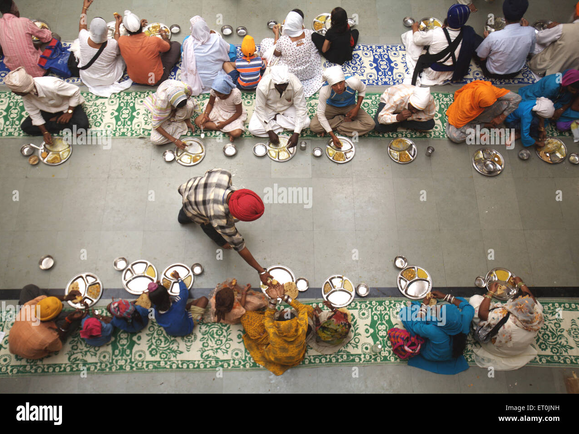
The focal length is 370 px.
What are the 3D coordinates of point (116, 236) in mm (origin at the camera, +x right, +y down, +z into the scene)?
(-2207, 254, 4662)

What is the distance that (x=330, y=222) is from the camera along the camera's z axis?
4.80 meters

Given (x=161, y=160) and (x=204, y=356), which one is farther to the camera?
(x=161, y=160)

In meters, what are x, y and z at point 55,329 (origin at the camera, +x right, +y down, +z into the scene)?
(-2.52, 1.21, 3.94)

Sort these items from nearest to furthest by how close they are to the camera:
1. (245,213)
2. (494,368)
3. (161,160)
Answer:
1. (245,213)
2. (494,368)
3. (161,160)

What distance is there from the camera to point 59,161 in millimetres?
4978

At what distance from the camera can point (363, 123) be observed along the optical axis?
5.09 meters

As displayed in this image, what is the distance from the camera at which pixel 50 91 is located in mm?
4694

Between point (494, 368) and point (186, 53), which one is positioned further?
point (186, 53)

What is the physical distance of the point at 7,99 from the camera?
209 inches

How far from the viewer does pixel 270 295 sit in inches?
169

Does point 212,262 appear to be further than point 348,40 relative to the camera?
No

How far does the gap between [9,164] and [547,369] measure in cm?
724

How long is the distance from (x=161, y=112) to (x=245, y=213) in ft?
7.02

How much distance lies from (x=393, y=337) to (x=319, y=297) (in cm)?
95

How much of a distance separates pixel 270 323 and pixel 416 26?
5.04 m

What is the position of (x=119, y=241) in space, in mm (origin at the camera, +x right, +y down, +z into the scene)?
(-2156, 315, 4639)

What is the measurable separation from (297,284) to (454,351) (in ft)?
6.18

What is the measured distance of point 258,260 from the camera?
461cm

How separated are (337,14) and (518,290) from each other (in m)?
4.30

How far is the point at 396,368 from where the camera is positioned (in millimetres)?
4212

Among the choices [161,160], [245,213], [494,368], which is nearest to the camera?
[245,213]

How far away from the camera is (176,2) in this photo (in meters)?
6.12
